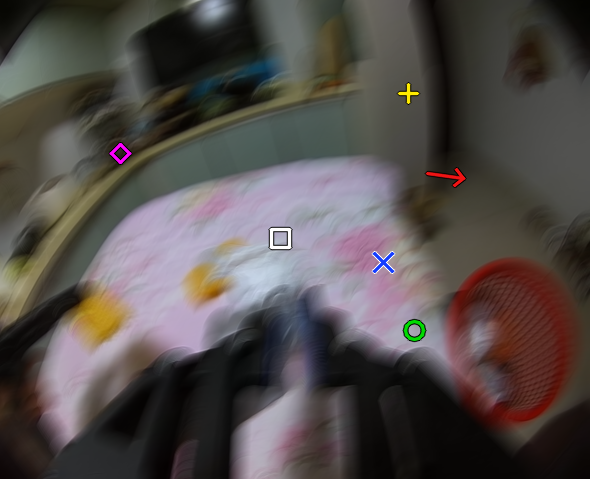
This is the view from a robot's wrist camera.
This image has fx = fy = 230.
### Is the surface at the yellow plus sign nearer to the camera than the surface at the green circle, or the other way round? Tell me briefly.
The surface at the green circle sits closer.

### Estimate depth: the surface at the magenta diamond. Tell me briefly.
Depth: 103.4 centimetres.

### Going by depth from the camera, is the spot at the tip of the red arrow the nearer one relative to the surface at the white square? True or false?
false

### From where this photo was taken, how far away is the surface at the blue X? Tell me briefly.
23.7 centimetres or so.

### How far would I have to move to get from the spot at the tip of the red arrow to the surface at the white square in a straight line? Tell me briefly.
Straight line: 192.4 centimetres.

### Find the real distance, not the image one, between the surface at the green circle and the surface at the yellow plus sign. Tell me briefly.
Looks like 98.3 centimetres.

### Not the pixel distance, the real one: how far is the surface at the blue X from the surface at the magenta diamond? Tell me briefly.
That's roughly 153.4 centimetres.

